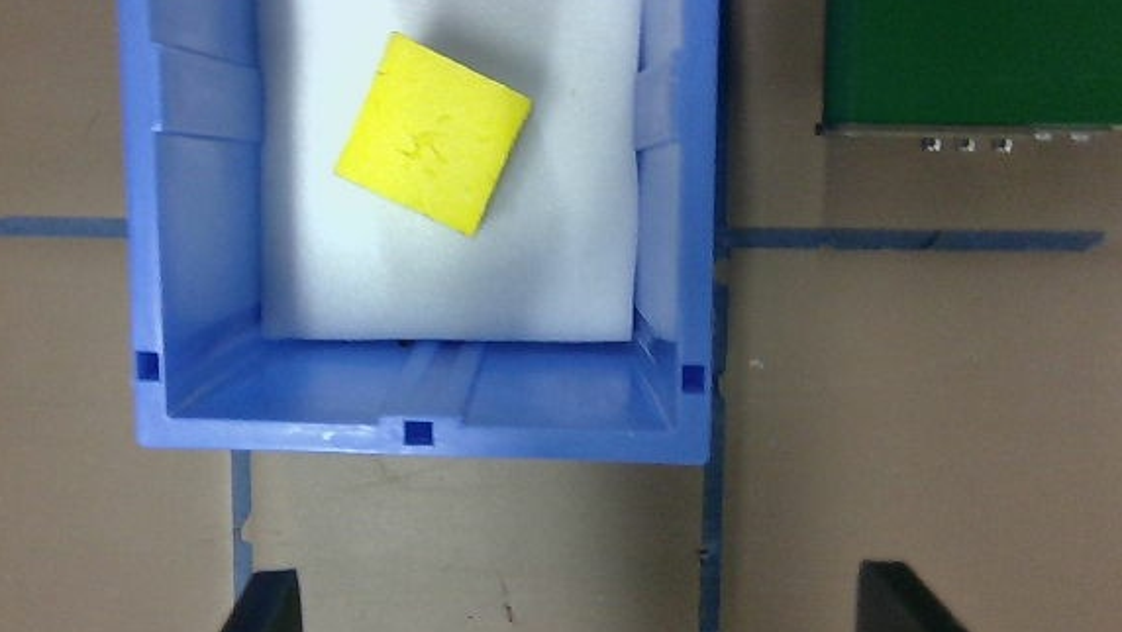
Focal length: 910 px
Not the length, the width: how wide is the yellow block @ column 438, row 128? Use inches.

2.3 inches.

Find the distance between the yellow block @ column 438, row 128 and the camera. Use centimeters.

34.9 centimeters.

